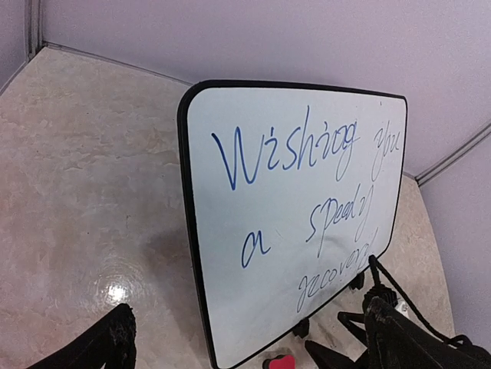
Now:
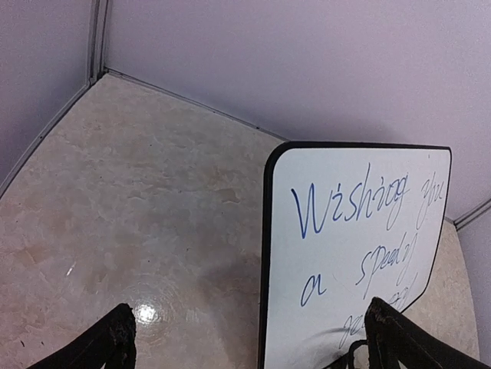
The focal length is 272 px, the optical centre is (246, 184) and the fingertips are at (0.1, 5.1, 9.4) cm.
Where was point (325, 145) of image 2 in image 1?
[251, 84]
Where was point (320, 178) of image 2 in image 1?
[247, 121]
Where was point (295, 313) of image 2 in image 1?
[237, 276]
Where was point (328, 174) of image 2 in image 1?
[257, 116]
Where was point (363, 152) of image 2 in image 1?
[299, 94]
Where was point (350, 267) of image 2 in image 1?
[297, 222]
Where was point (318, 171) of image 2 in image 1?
[244, 113]
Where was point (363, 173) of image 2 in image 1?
[301, 116]
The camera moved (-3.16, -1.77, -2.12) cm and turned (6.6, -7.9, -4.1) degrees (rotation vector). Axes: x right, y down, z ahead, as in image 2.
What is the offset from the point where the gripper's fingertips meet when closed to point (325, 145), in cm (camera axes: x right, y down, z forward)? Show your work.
Same point in image 1: (251, 84)
Lens distortion: too large to triangulate
Depth by eye ≈ 22.1 cm
Right of the camera ≈ 6.7 cm
Down from the camera ≈ -3.4 cm
Offset = (right, down, depth) - fingertips = (6.7, -3.4, 22.1) - (0.1, 5.1, 9.4) = (6.6, -8.5, 12.7) cm
Between the fingers? no
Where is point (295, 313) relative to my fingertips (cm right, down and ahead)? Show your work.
Same point in image 1: (237, 276)
Lens distortion: too large to triangulate
Depth by eye ≈ 24.2 cm
Right of the camera ≈ 4.8 cm
Down from the camera ≈ 12.5 cm
Offset = (right, down, depth) - fingertips = (4.8, 12.5, 24.2) - (0.1, 5.1, 9.4) = (4.7, 7.4, 14.8) cm
Between the fingers? no
